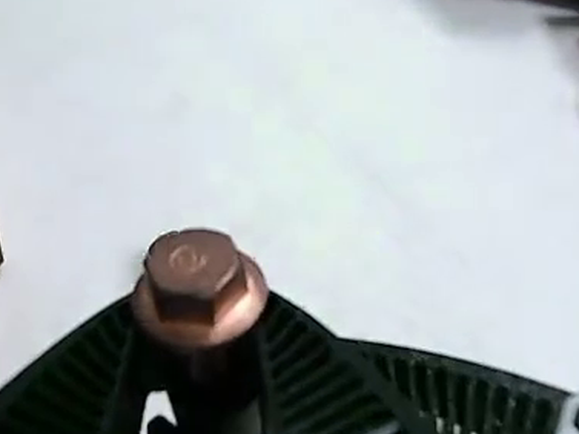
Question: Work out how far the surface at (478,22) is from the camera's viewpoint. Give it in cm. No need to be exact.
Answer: 43 cm.

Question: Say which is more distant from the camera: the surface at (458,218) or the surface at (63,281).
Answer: The surface at (458,218).

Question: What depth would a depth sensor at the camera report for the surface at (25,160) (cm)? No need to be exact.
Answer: 33 cm.

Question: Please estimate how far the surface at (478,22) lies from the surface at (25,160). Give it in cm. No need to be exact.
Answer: 28 cm.

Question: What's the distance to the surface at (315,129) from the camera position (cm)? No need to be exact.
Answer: 37 cm.

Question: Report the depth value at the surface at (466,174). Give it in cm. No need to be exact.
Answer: 37 cm.

